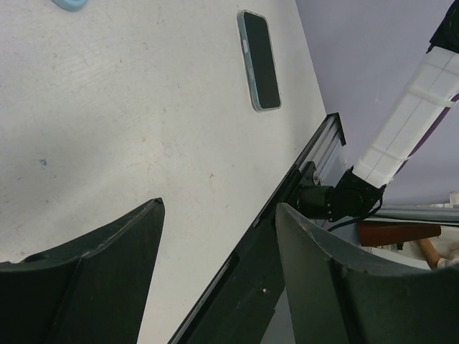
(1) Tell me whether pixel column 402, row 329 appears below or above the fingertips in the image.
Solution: Below
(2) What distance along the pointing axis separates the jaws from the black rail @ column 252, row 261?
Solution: About 8.5 cm
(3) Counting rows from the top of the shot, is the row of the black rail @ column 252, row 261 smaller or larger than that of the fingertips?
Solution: Larger
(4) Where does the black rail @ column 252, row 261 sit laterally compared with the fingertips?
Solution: Right 4.1 cm
